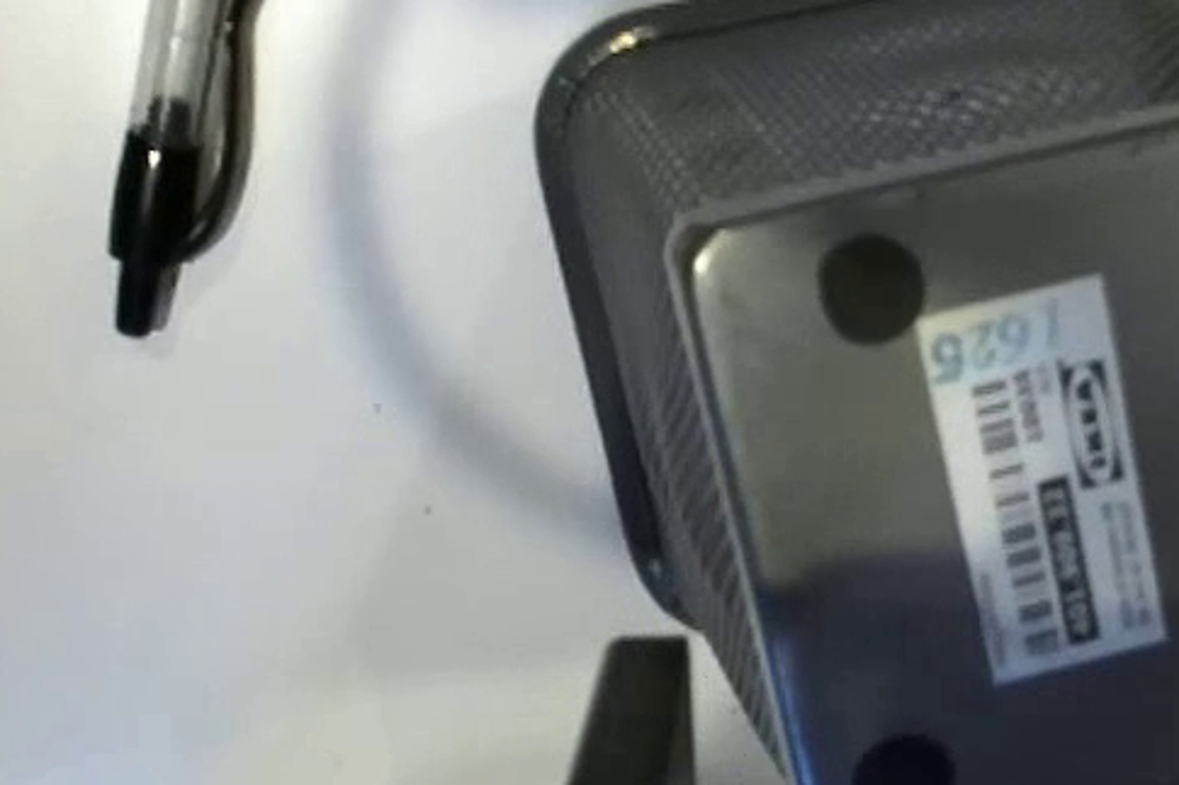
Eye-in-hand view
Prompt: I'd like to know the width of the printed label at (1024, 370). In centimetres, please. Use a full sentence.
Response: From the image, the width of the printed label at (1024, 370) is estimated at 1.8 centimetres.

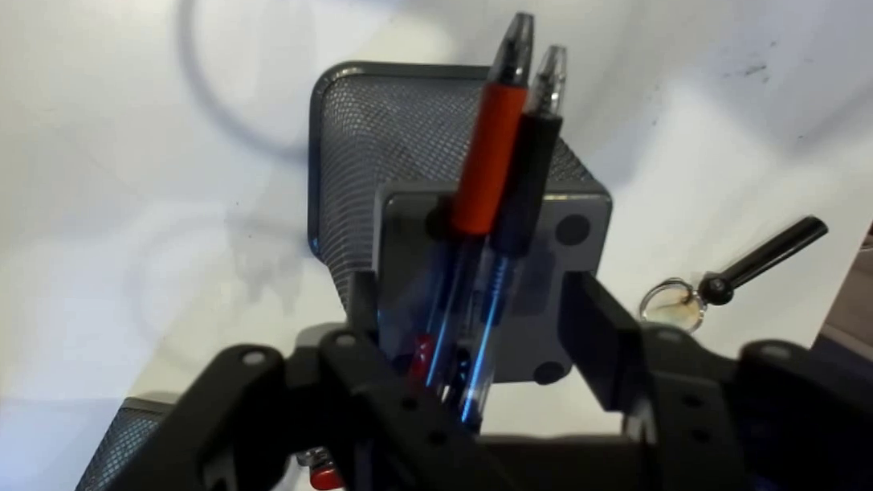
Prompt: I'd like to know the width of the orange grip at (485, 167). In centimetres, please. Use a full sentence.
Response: From the image, the width of the orange grip at (485, 167) is estimated at 1.0 centimetres.

